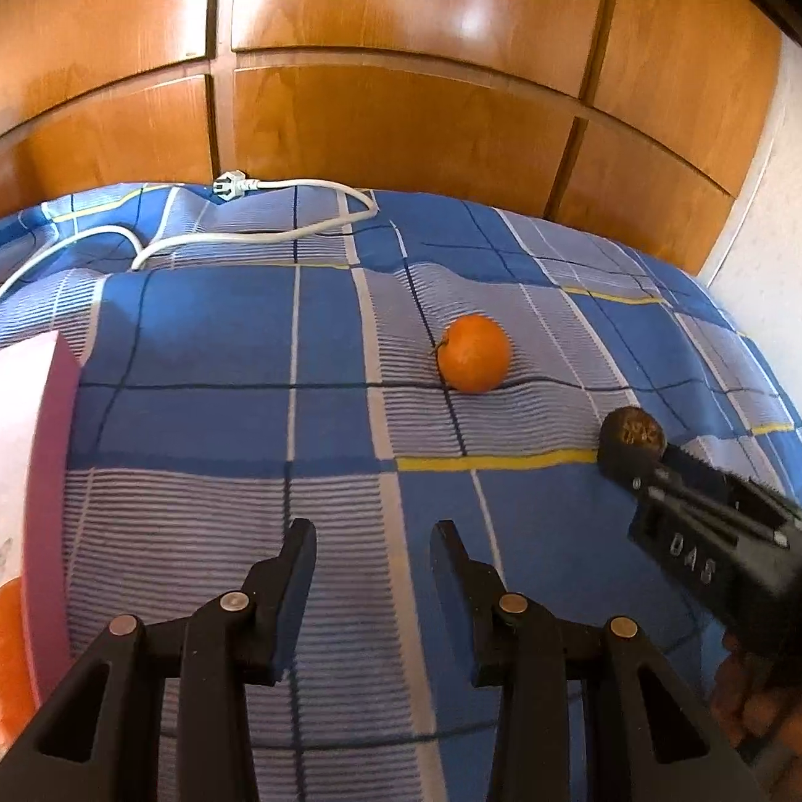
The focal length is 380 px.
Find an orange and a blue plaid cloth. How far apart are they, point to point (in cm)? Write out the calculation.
Orange: pixel (475, 346), depth: about 17.2 cm
Blue plaid cloth: pixel (256, 385), depth: about 17.7 cm
Difference across the image: about 10.6 cm
Depth difference = 17.7 - 17.2 = 0.5 cm
Distance = sqrt(difference across the image^2 + depth difference^2) = sqrt(10.6^2 + 0.5^2) = 10.6 cm
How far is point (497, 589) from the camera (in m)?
0.082
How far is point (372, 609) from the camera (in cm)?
12.3
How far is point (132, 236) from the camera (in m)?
0.256
